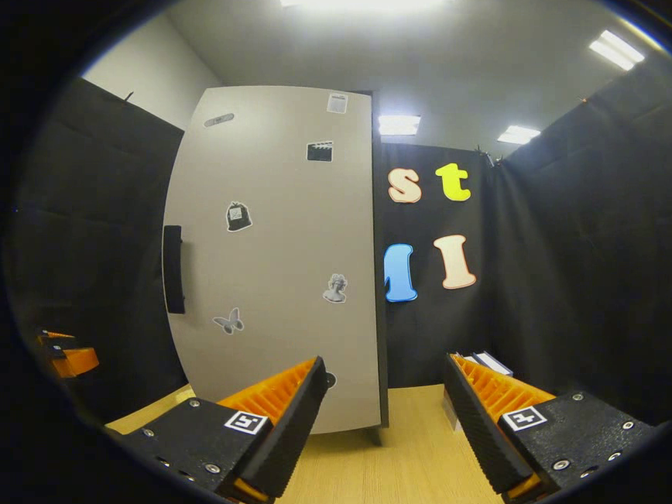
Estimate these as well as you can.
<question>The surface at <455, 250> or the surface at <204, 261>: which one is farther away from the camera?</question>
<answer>surface at <455, 250></answer>
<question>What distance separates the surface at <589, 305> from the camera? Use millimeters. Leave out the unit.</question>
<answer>491</answer>
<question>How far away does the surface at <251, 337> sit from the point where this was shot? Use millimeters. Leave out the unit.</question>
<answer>345</answer>
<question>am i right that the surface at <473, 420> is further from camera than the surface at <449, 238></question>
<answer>Nope</answer>
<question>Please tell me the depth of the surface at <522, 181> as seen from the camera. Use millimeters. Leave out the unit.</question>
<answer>940</answer>
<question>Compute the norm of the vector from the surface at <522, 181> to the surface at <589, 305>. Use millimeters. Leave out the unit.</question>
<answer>774</answer>
